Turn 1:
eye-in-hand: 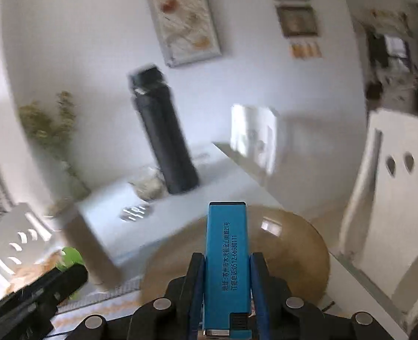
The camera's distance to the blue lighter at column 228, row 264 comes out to 108 millimeters.
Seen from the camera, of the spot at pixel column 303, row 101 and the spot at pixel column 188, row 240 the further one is the spot at pixel column 303, row 101.
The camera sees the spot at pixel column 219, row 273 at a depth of 105 millimeters.
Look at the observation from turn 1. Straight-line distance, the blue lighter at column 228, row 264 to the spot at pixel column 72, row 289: 121 millimeters.
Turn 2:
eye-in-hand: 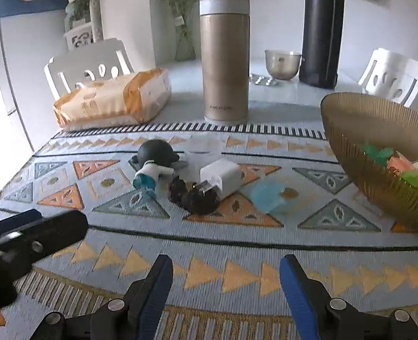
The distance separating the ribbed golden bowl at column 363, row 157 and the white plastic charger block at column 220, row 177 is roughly 119 millimeters.
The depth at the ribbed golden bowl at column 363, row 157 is 142 millimeters.
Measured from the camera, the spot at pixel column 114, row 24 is 775 millimeters away.
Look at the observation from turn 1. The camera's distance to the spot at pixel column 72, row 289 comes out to 130 millimeters.
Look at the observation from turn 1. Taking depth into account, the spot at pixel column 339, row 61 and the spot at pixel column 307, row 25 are 307 millimeters apart.
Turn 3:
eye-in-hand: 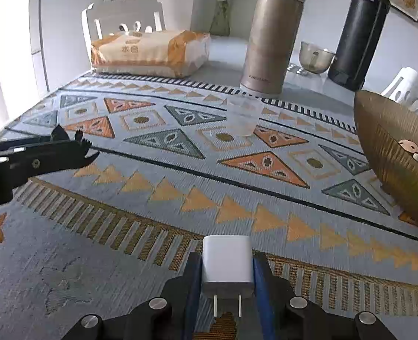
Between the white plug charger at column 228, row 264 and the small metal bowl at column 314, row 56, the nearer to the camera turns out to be the white plug charger.
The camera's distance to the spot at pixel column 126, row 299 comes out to 109 millimeters.
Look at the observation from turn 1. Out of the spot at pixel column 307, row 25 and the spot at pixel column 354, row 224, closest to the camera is the spot at pixel column 354, row 224.
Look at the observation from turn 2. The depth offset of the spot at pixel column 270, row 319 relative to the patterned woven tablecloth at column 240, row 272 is -31 millimeters.
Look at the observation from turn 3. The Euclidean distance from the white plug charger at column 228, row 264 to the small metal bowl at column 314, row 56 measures 633 millimeters.
